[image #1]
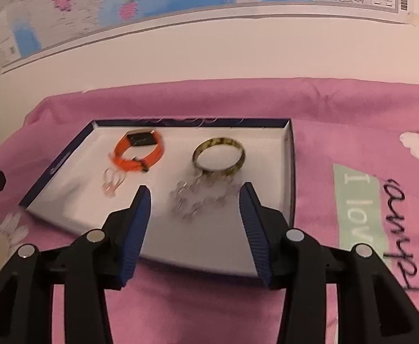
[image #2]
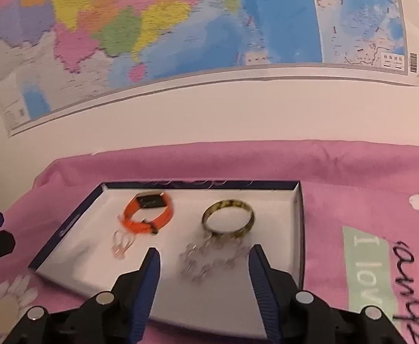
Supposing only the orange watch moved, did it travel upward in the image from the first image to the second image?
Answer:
no
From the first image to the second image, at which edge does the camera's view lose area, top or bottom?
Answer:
bottom
